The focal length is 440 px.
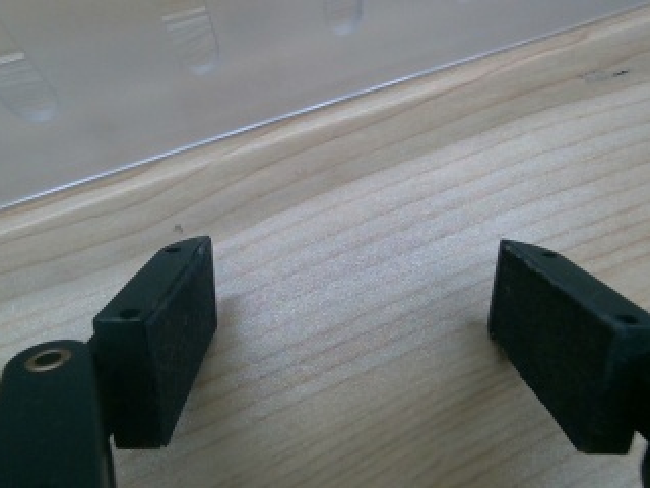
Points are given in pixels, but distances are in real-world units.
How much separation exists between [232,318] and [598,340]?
0.10 meters

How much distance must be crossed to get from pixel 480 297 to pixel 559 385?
6.4 centimetres

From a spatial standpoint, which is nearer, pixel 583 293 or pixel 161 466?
pixel 583 293

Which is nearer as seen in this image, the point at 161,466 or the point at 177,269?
the point at 177,269

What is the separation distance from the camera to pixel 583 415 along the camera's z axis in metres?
0.08

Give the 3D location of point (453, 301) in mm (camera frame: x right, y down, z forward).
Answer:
(44, 20, 153)

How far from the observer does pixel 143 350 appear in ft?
0.23

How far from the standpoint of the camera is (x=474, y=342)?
5.69 inches

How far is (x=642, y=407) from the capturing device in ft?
0.26

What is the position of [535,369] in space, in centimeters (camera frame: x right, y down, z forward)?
(4.8, 2.8, 10.1)

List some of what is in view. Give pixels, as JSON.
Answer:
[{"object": "clear acrylic rack", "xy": [133, 92]}]

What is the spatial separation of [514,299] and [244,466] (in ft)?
0.28

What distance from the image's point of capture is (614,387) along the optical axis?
0.08 m

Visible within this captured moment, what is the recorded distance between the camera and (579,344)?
0.08 m

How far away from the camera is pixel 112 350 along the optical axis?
0.229 feet

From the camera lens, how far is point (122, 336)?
69 millimetres
